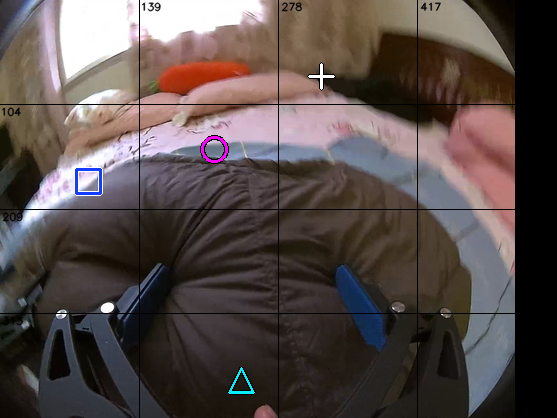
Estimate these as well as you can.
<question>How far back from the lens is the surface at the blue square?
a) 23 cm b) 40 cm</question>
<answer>b)</answer>
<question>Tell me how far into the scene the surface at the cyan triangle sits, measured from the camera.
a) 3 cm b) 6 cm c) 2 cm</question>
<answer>b)</answer>
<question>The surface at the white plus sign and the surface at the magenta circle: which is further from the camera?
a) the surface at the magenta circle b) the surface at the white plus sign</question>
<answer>b)</answer>
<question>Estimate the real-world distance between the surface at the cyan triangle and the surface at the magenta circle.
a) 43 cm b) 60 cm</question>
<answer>a)</answer>
